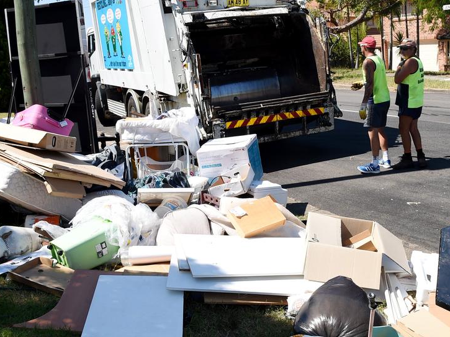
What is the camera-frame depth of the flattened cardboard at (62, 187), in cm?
536.7
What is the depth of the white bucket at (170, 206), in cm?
550.4
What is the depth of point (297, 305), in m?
3.738
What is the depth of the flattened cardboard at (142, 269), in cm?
428.5
